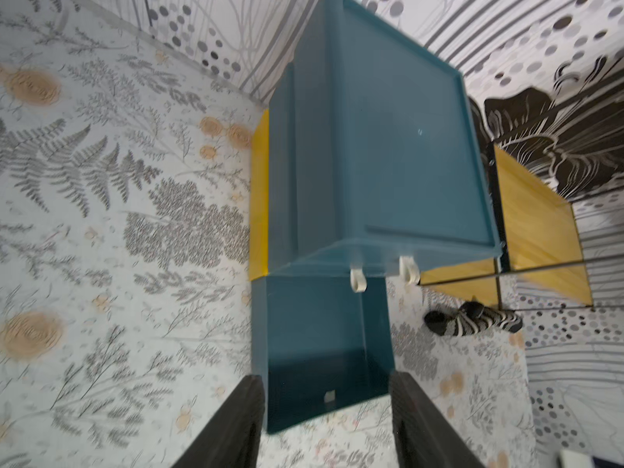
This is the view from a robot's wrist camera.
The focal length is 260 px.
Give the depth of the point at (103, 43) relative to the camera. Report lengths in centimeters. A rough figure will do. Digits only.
34
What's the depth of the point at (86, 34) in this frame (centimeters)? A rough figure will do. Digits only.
33
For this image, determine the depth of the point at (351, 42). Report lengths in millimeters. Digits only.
215
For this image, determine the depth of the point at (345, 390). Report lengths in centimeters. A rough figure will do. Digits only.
38
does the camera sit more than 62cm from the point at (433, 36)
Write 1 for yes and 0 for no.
0
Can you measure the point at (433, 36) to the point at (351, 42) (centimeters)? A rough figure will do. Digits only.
20
